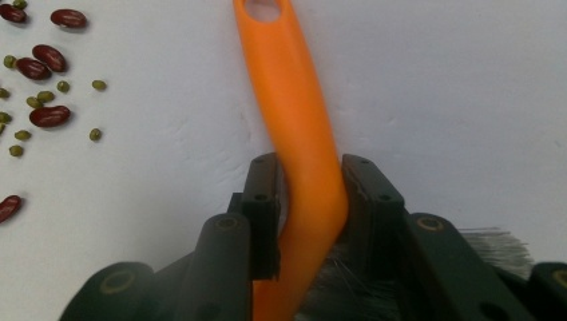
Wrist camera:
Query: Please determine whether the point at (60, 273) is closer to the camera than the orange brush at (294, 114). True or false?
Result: false
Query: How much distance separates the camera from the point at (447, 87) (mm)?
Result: 112 millimeters
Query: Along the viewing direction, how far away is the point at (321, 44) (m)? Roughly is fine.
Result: 0.12 meters
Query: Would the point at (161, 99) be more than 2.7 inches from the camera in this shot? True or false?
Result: true
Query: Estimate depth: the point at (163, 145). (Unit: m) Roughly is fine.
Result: 0.12 meters
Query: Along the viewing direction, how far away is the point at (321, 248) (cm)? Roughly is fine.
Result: 8 centimeters
